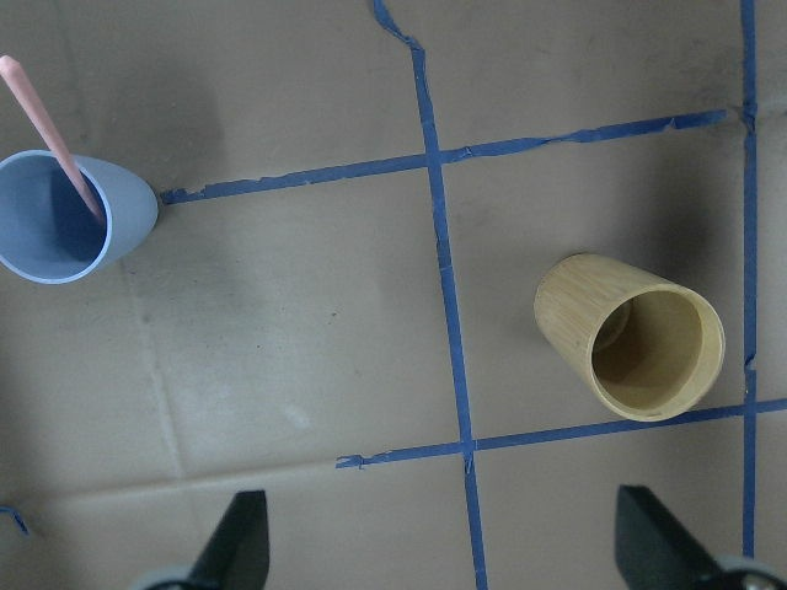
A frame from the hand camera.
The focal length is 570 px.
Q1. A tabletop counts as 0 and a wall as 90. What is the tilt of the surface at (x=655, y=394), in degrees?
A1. 88

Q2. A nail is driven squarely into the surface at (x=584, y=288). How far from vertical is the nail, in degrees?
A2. 89

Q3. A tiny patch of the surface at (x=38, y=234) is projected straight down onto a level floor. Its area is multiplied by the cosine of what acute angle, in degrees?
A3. 88

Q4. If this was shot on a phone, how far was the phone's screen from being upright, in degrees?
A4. 77

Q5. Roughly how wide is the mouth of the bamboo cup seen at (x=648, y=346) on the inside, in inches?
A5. 3.0

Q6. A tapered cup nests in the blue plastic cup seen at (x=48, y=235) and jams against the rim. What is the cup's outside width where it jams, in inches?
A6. 2.9

